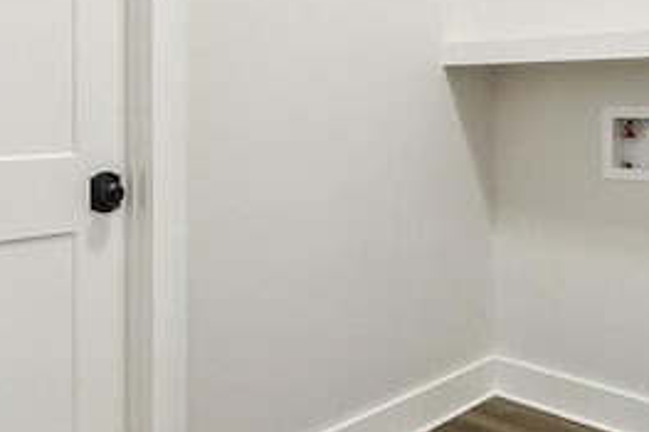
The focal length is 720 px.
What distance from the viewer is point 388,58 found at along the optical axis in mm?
2189

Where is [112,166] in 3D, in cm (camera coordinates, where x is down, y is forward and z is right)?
(-13, 181, -47)

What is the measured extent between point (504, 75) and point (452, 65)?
0.27 metres

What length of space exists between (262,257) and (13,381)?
0.58m

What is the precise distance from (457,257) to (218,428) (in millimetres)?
946

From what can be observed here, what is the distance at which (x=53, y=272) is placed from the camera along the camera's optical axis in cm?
177

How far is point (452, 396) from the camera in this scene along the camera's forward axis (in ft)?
8.22

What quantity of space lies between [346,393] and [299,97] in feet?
2.89

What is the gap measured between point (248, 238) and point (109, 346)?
1.26ft

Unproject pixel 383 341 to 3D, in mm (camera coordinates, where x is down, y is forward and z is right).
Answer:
(380, 2304, 198)

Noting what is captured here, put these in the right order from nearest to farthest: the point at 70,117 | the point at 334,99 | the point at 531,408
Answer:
the point at 70,117 < the point at 334,99 < the point at 531,408

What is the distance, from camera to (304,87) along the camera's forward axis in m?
2.01

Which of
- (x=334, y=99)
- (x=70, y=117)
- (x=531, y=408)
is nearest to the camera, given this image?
(x=70, y=117)

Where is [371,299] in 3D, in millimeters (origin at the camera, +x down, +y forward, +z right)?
(247, 2256, 156)

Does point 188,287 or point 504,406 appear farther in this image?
point 504,406

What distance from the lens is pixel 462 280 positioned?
8.24 ft

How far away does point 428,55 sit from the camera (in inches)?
90.5

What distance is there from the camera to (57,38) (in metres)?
1.69

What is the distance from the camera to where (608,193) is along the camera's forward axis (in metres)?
2.20

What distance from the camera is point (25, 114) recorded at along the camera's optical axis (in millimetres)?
1686

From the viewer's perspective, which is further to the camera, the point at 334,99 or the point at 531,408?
the point at 531,408

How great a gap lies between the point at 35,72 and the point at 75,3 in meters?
0.17

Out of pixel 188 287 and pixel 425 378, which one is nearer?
pixel 188 287
